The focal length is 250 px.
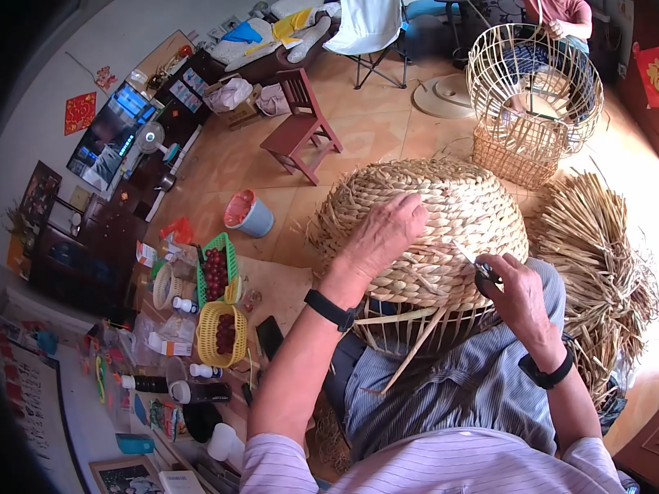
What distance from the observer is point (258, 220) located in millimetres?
1310

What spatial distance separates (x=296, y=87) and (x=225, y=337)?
1.170 m

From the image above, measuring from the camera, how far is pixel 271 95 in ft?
5.790

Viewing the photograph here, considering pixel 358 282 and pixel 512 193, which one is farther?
pixel 512 193

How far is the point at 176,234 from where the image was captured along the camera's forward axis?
115.4 centimetres

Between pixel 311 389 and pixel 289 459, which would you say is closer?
pixel 289 459

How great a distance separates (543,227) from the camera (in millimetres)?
720

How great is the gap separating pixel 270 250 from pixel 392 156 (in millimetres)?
815

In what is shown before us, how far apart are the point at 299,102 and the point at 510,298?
1.316 metres

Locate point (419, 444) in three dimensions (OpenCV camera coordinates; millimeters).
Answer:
(121, 289, 266)

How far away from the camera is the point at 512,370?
33.7 centimetres

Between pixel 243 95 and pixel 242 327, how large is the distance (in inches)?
78.97

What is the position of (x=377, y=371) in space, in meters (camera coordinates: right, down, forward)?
(0.101, 0.279, 0.512)

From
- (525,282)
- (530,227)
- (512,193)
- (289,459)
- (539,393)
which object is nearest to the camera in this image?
(289,459)

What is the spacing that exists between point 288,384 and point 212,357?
1.768ft

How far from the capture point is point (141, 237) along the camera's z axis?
251.0 cm

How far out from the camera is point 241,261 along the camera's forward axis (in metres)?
0.825

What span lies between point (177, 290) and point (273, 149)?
830 millimetres

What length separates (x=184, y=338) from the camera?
0.803 metres

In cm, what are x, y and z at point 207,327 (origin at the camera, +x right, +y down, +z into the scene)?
(-40.7, 25.7, 72.8)

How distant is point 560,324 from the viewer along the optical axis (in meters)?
0.319

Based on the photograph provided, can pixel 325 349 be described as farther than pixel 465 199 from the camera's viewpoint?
No

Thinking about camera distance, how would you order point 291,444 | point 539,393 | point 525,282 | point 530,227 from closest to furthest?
1. point 291,444
2. point 525,282
3. point 539,393
4. point 530,227
